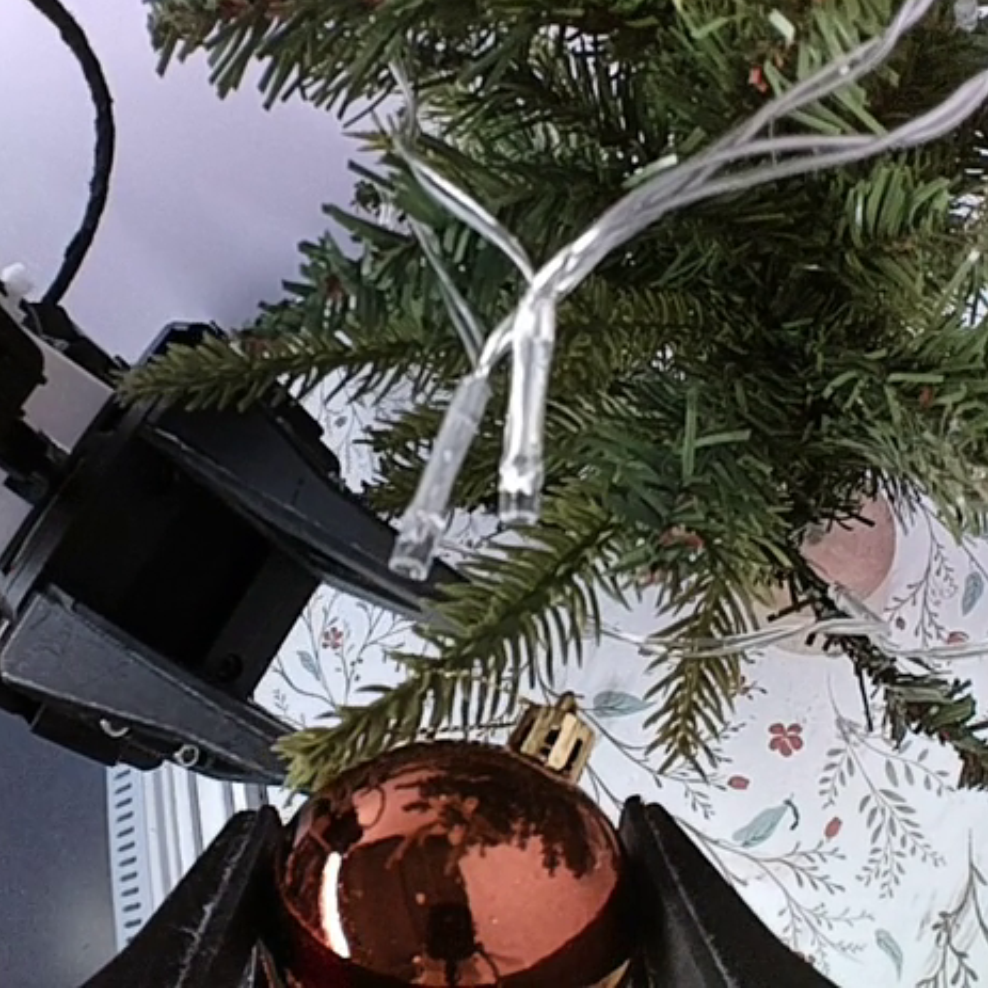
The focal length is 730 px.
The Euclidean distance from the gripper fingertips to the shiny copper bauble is 3.1 centimetres.
